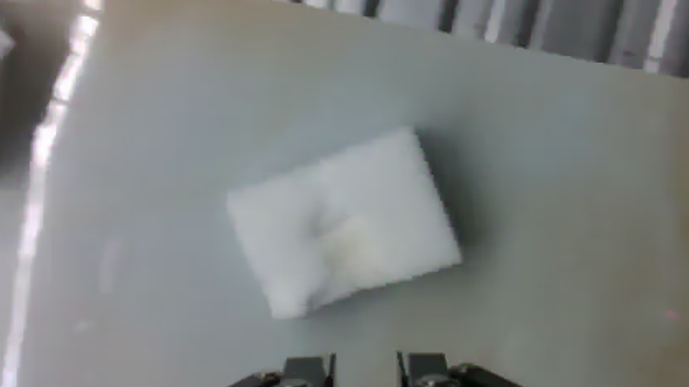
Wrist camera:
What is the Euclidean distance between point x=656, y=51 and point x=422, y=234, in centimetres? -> 13.8
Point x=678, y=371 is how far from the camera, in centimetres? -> 33.6
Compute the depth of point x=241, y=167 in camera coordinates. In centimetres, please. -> 39.5
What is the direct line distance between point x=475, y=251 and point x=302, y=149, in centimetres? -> 10.3
